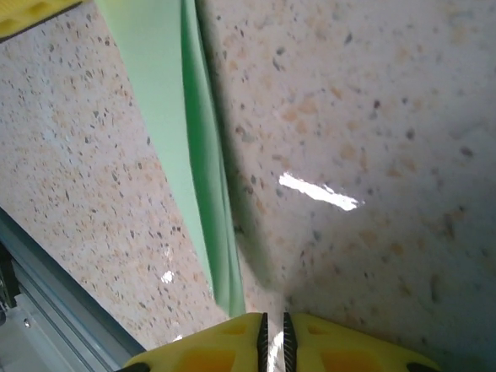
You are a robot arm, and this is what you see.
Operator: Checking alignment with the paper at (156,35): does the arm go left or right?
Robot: left
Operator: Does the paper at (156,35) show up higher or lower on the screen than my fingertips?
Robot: Higher
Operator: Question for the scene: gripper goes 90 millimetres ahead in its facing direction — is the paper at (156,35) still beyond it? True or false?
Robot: False
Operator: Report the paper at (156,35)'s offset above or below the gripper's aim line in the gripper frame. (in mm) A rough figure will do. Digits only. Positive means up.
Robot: 74
